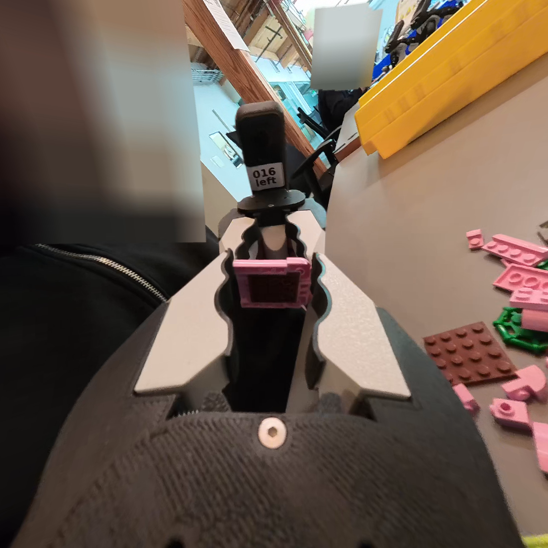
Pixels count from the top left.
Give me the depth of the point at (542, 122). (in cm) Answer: 21.7 cm
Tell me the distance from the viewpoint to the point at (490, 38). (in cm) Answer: 30.5 cm
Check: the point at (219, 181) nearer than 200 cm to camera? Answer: No
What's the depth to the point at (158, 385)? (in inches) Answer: 2.5 in
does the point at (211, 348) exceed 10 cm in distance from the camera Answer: No
